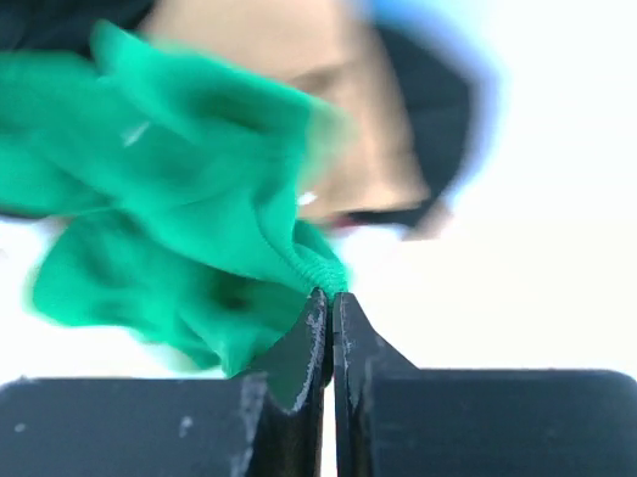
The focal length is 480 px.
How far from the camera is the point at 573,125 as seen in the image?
0.38 m

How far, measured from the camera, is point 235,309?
0.992ft

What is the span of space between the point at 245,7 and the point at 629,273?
0.40 metres

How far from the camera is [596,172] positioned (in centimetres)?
38.8

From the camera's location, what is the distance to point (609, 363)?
1.691ft

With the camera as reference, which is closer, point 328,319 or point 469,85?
point 328,319

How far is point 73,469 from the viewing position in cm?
3.1

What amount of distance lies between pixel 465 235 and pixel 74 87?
1.310 feet

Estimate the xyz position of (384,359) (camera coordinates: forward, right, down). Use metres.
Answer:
(0.091, 0.013, 0.023)

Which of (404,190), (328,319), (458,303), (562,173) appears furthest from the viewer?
(458,303)

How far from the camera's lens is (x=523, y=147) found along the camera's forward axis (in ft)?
1.42

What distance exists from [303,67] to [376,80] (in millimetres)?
82

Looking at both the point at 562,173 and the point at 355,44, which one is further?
the point at 562,173

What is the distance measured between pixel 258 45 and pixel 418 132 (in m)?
0.15

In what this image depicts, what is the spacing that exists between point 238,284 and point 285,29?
0.18m

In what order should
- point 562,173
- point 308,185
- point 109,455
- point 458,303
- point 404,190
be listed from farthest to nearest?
point 458,303, point 562,173, point 404,190, point 308,185, point 109,455

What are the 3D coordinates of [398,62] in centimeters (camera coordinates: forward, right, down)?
(41.0, 6.9, -15.1)

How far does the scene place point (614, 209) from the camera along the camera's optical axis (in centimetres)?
39.7

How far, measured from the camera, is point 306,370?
0.09m

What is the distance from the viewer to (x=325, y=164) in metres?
0.36

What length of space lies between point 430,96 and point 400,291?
0.641 feet

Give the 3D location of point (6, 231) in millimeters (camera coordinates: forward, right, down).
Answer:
(358, -227, -5)

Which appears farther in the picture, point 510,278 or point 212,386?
point 510,278
